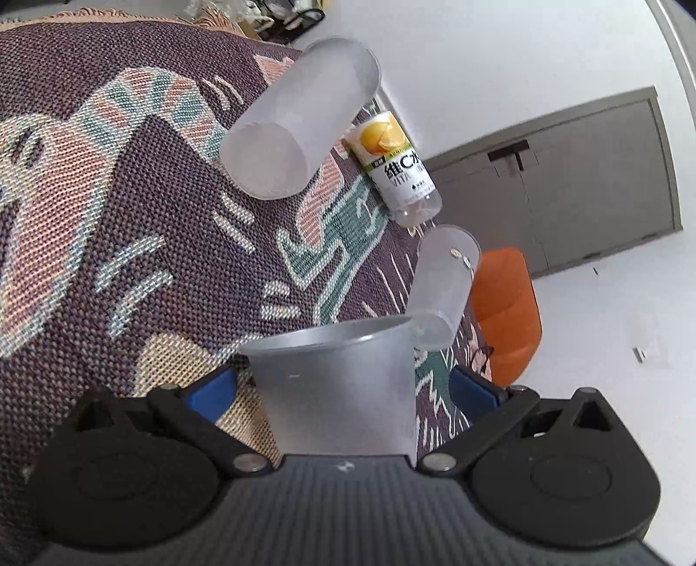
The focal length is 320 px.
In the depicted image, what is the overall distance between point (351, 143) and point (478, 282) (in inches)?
24.09

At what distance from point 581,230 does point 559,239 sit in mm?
153

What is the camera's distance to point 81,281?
92 millimetres

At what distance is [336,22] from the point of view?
1.296 metres

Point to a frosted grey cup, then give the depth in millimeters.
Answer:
(339, 387), 113 millimeters

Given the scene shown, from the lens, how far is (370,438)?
0.118 m

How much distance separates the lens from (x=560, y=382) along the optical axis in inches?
40.38

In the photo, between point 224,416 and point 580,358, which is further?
point 580,358

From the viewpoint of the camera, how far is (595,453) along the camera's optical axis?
1.96 inches

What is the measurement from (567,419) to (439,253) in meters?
0.306

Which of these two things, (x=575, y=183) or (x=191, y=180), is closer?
(x=191, y=180)

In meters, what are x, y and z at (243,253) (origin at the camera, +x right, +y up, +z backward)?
(-0.057, 0.021, -0.173)

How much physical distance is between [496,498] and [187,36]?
291 mm

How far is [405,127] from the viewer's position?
153.6 cm

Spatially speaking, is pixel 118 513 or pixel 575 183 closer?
pixel 118 513

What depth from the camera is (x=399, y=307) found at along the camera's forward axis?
1.070 feet

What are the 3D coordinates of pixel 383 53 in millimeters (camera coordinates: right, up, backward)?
(197, 1229, -1343)

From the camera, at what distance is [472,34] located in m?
1.137
